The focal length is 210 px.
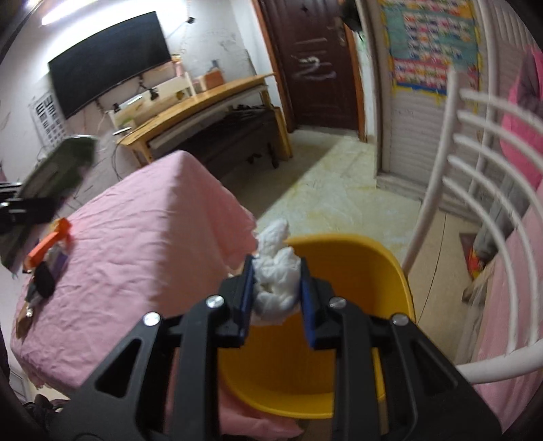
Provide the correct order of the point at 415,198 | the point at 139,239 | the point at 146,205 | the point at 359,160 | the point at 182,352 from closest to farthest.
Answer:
the point at 182,352 < the point at 139,239 < the point at 146,205 < the point at 415,198 < the point at 359,160

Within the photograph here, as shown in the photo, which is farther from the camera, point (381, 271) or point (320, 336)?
point (381, 271)

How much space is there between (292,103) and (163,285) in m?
2.190

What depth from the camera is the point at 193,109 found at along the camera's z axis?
0.976 metres

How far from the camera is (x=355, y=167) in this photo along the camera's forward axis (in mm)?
1420

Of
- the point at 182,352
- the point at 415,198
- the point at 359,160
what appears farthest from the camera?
the point at 359,160

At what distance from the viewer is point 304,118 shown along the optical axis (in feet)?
6.564

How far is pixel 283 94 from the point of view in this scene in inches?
73.61

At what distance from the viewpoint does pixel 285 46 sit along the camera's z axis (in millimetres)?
1502

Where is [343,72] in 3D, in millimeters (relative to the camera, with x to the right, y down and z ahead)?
(568, -1173, 1369)

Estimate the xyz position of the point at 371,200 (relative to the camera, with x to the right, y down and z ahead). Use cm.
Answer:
(57.1, -8.1, 115.0)

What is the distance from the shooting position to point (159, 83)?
1241mm

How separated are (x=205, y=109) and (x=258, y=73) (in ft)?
4.016

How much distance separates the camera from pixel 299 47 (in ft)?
4.681

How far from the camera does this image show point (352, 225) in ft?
3.468

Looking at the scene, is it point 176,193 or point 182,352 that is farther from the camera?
point 176,193

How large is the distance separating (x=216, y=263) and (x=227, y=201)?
17.1 centimetres

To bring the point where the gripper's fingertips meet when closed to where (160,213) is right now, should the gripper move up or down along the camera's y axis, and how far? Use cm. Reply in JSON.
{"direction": "up", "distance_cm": 3.8}

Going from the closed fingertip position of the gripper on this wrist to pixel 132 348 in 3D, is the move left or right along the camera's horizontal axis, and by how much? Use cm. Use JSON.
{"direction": "left", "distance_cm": 5.4}

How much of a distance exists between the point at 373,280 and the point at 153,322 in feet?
0.898

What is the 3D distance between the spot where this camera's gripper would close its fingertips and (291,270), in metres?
0.021

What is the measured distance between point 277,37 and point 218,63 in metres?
0.620

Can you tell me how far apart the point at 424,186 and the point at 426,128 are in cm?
35.5

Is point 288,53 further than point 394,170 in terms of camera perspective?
Yes

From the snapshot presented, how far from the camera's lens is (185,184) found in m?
0.286

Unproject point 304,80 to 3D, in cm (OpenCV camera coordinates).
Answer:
(27.7, -125.6, 166.5)

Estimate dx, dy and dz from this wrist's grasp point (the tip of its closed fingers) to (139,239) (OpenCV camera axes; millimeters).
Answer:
(-140, -11, 53)
